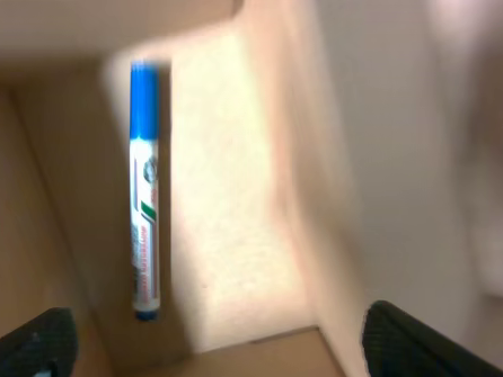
Input: how far is the marker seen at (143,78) in front of gripper along the direction its pointing
Answer in meters. Round it. Leave out the unit.
Output: 0.13
Input: lateral offset of the marker from the end effector's fingertips. Answer in meters. Round it. Leave out the unit. Count right as positive.
Output: -0.04
